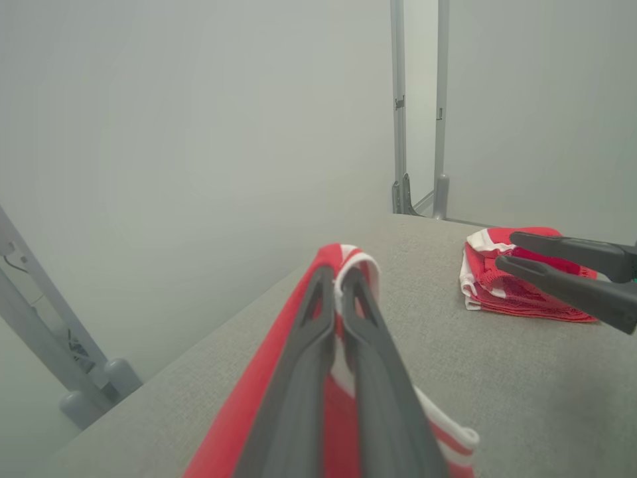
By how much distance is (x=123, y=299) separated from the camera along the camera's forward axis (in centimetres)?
59.5

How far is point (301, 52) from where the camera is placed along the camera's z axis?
73.4cm

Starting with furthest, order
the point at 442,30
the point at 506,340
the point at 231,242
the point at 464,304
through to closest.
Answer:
the point at 442,30 > the point at 231,242 > the point at 464,304 > the point at 506,340

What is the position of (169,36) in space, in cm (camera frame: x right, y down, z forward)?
(-23.7, -32.4, 54.4)

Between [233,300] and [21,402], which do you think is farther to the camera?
[233,300]

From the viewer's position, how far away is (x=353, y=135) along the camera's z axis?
0.93 metres

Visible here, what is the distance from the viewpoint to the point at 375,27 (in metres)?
0.87

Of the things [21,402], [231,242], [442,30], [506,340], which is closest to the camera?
[506,340]

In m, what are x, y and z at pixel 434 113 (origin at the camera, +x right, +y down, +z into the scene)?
(0.354, -0.384, 0.982)

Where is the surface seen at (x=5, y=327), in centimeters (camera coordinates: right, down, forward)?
(-44.5, 12.6, 47.5)

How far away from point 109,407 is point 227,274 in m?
0.33

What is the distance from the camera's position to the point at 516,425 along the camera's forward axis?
0.884 feet

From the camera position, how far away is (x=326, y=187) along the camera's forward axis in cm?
90.5

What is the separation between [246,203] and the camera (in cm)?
73.3

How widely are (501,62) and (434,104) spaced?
218mm

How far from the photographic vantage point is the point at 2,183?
0.45 meters

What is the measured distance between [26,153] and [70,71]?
0.13 m

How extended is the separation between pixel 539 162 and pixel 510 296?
1.996 feet

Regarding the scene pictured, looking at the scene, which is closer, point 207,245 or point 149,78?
point 149,78

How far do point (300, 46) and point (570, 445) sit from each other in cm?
80.7

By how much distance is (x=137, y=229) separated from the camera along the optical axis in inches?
22.92

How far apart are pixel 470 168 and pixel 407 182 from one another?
25.3cm

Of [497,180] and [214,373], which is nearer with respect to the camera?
[214,373]
